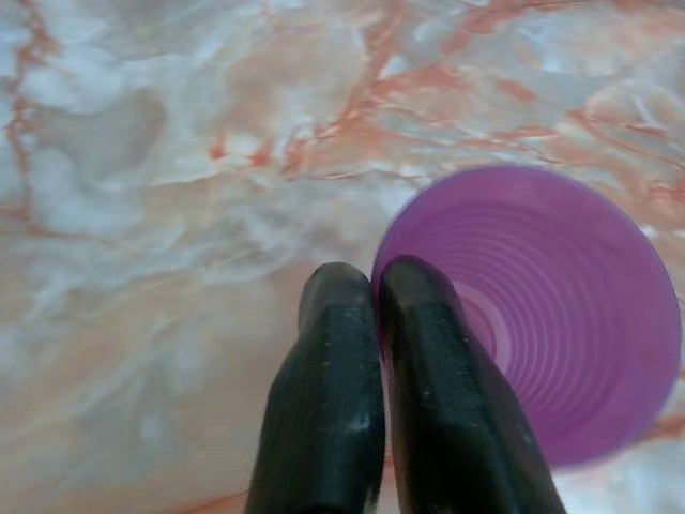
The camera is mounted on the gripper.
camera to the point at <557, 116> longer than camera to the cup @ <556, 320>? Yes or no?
Yes.
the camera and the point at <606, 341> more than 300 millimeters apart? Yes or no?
No.
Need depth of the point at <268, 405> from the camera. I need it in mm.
64 millimeters.
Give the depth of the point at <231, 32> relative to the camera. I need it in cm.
30 centimeters.
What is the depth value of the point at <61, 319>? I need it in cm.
18 centimeters.
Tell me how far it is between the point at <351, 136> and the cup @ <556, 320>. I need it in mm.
161 millimeters.
